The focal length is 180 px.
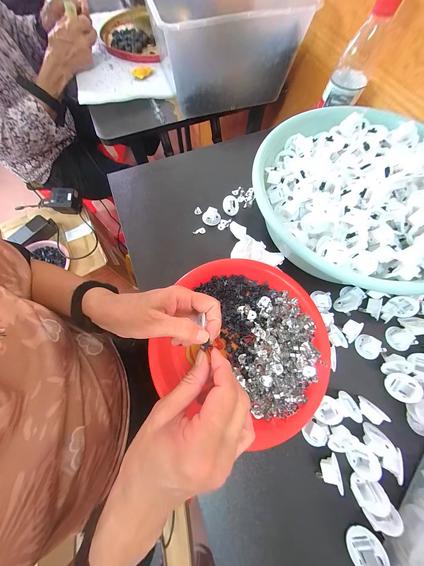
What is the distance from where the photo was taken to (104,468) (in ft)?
0.762

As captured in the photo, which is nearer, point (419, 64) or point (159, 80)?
point (419, 64)

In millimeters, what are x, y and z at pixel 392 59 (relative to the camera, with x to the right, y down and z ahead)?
(284, -352, 289)

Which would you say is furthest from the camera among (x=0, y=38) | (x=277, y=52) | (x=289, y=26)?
(x=0, y=38)

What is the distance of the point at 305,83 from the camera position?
1.528ft

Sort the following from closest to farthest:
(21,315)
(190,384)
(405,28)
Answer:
(190,384), (21,315), (405,28)

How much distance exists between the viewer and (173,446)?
0.127 meters

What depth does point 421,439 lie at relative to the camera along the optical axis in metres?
0.228

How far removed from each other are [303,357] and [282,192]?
0.227 m

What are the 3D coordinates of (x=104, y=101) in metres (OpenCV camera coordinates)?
(-0.250, -0.420, 0.426)

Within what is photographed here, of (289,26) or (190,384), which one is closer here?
(190,384)

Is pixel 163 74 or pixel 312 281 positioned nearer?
pixel 312 281

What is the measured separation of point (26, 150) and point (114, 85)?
29.5 cm

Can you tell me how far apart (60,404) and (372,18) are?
0.647 meters

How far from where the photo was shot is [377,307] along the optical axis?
0.264 meters

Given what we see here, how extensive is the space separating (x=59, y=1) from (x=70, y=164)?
34.1 centimetres

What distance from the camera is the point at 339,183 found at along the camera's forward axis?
0.793 feet

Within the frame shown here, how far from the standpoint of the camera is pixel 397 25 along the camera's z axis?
0.271m

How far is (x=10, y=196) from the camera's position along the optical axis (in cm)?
155.0

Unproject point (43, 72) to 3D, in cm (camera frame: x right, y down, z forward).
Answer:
(-42.3, -52.6, 46.0)

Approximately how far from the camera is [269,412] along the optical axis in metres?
0.224

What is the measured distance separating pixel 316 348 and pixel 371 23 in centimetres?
47.9
